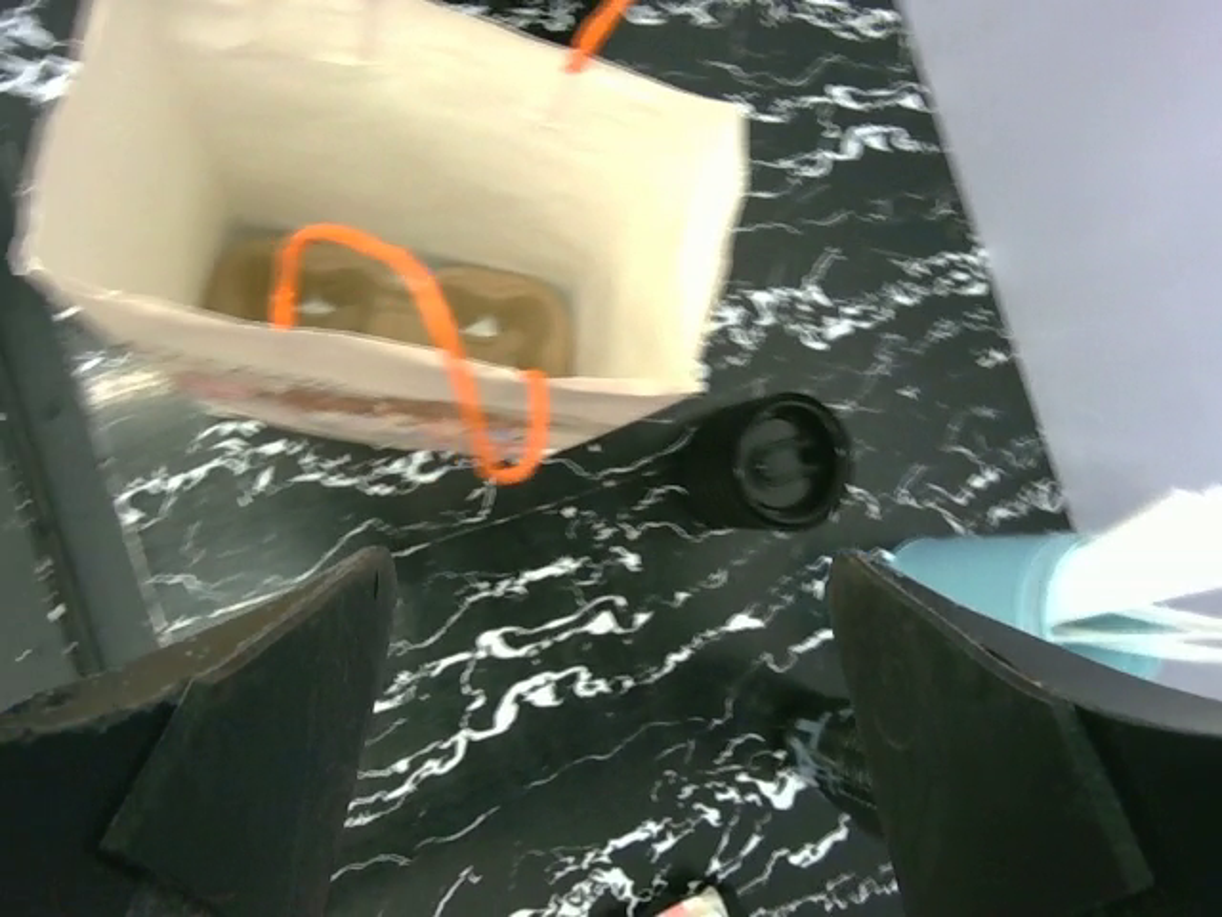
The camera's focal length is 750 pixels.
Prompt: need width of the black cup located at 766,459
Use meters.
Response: about 0.115 m

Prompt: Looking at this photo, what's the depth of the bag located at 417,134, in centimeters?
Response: about 33.6 cm

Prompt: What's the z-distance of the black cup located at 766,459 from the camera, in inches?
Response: about 19.5 in

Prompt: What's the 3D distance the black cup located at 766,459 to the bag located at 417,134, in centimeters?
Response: about 28.6 cm

